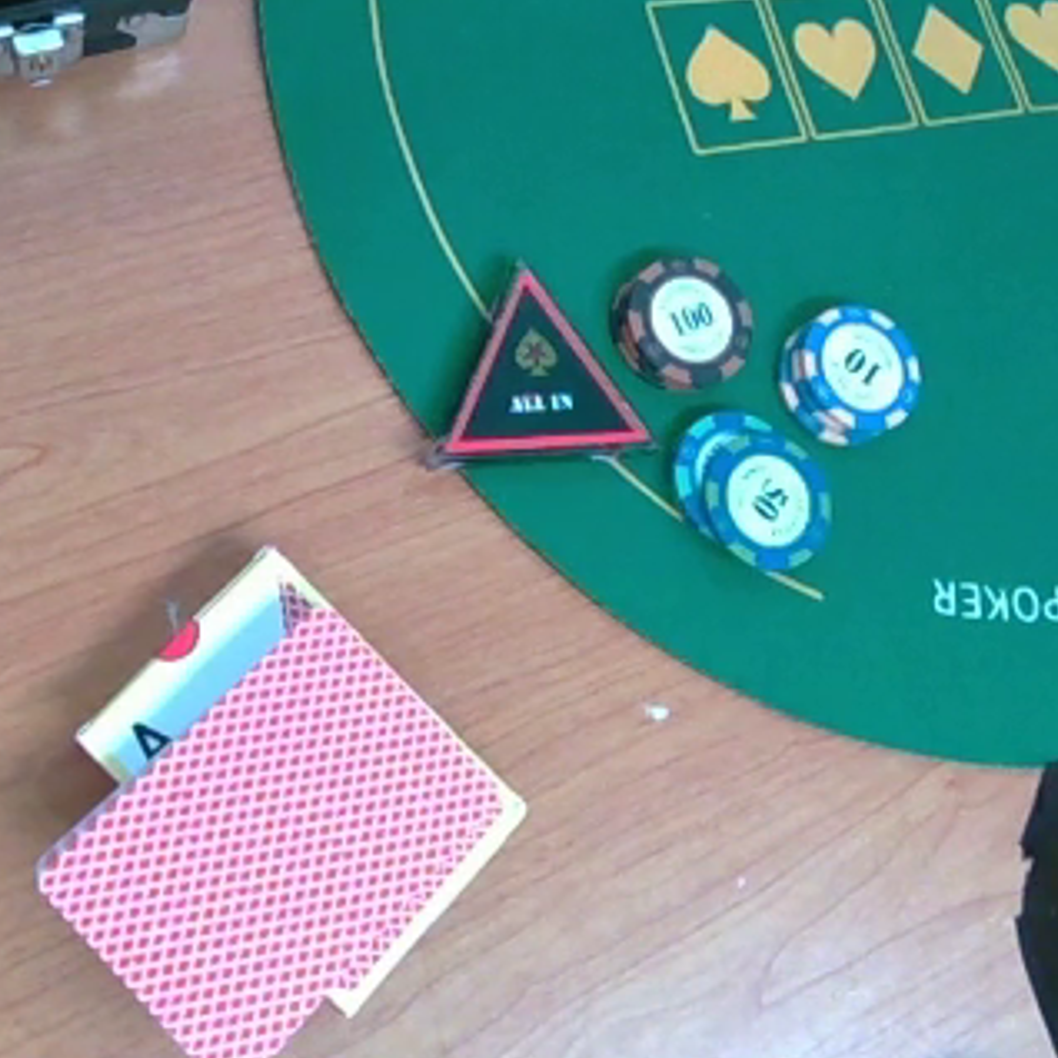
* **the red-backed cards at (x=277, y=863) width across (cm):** 8.8
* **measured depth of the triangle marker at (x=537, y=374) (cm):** 36.6
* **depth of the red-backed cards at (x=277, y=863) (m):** 0.292
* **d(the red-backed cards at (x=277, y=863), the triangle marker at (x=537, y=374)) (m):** 0.148
